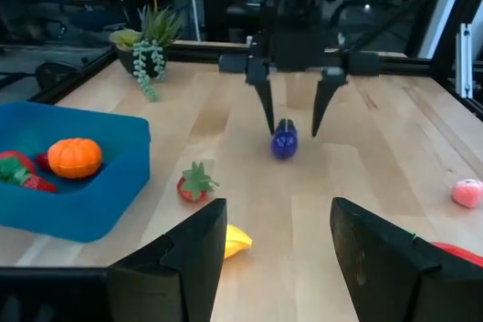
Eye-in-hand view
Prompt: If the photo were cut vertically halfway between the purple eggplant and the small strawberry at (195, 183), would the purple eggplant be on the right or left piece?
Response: right

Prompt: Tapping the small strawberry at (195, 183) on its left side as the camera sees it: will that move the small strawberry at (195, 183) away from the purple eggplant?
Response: no

